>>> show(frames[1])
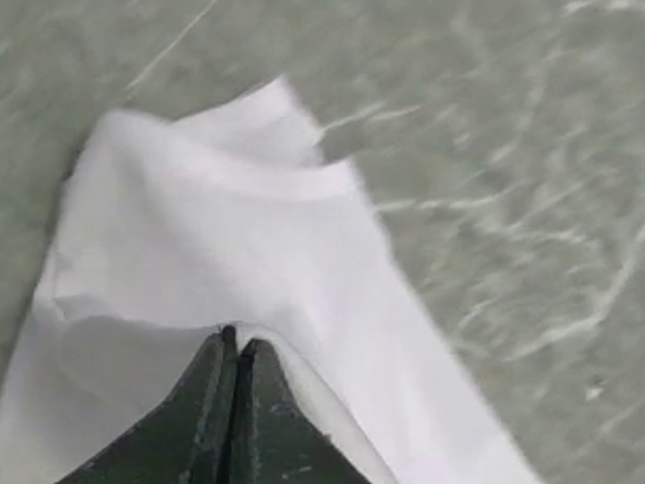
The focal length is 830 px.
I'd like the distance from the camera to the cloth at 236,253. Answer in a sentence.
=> The depth is 34.5 centimetres.
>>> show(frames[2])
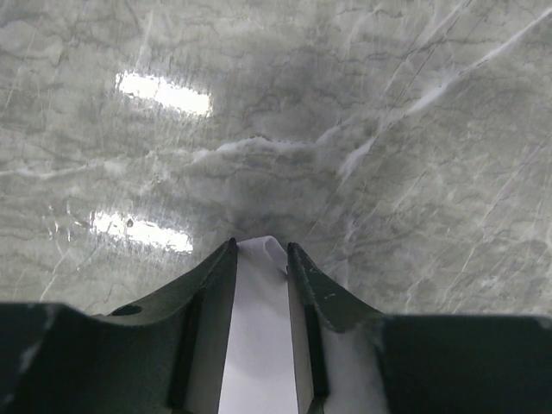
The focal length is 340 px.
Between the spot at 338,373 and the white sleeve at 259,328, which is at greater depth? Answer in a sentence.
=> It would be the white sleeve at 259,328.
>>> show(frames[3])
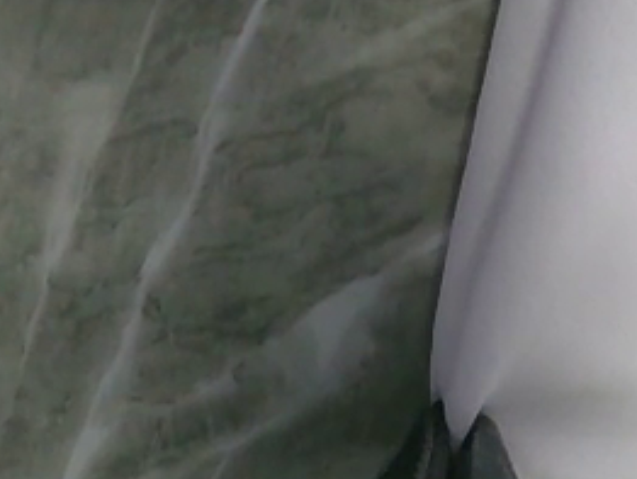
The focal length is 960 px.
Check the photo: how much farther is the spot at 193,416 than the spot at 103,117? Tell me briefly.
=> Approximately 2.0 centimetres.
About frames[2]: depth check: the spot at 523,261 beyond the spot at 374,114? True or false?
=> true
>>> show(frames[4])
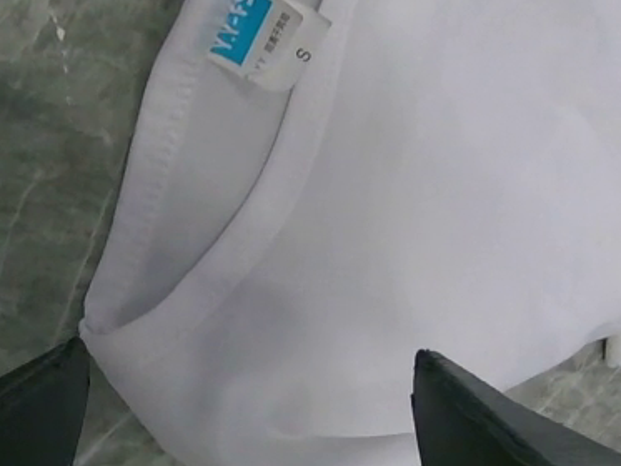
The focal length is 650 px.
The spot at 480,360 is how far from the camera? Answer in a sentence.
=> It's about 25.0 centimetres away.
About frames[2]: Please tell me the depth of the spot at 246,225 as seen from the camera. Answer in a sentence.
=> The depth is 15.1 centimetres.
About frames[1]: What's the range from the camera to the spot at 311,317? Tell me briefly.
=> 36.6 centimetres.
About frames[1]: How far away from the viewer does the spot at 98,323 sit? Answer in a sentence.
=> That's 31.9 centimetres.
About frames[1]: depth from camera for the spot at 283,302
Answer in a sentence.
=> It's roughly 35.6 centimetres from the lens.
